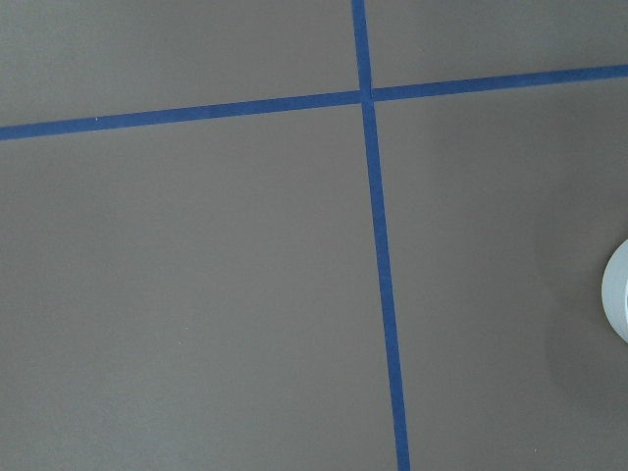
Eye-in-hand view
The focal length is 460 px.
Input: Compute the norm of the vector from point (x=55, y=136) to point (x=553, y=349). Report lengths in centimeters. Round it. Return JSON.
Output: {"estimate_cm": 42}
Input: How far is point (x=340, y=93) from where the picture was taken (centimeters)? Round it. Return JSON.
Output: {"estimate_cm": 35}
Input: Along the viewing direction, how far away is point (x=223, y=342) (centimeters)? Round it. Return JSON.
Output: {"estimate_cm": 36}
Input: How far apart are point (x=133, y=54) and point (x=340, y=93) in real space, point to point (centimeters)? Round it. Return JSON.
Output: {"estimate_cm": 16}
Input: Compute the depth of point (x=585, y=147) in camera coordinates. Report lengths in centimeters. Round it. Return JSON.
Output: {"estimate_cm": 35}
